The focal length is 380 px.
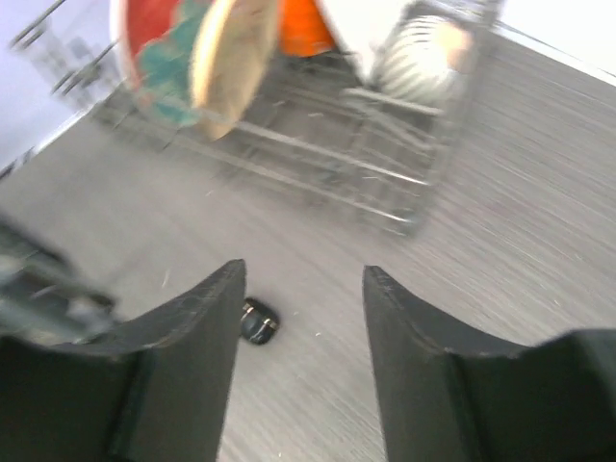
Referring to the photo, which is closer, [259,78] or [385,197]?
[385,197]

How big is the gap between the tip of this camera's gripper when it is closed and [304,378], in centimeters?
28.8

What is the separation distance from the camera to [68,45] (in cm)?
57.7

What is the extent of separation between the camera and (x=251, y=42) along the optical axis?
46.4 cm

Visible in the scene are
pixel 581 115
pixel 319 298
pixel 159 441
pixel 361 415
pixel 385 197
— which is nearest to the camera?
pixel 159 441

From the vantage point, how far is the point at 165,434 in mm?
74

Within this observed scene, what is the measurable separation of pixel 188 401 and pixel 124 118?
1.929 ft

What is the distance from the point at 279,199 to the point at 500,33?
17.14 inches

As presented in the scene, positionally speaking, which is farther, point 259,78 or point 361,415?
point 259,78

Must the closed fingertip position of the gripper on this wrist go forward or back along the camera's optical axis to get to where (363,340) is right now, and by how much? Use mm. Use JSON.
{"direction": "forward", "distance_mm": 262}

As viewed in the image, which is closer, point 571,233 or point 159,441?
point 159,441

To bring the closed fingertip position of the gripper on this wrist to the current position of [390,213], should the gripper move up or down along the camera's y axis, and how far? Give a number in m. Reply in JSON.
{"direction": "up", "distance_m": 0.040}

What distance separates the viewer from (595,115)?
51.0 cm

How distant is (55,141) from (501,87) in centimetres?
67.2

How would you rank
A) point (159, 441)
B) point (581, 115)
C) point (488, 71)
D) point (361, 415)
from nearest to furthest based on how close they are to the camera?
1. point (159, 441)
2. point (361, 415)
3. point (581, 115)
4. point (488, 71)

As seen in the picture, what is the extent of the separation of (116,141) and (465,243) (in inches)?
20.09

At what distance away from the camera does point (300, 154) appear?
0.517m

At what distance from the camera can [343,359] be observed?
15.97 inches

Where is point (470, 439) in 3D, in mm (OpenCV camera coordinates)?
(26, 34, 61)

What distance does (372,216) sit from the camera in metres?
0.471

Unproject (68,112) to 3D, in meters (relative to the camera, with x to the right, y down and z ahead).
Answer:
(-0.411, -0.202, 0.637)

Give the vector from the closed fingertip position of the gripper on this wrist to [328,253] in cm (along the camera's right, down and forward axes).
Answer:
(2.6, 1.0, 30.7)

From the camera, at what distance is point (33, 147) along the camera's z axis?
23.26 inches

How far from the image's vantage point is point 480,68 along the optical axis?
0.555 metres

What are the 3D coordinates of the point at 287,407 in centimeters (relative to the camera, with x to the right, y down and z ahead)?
(-2.3, 18.5, 39.1)

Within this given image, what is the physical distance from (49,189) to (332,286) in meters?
0.431

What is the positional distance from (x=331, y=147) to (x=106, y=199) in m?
0.320
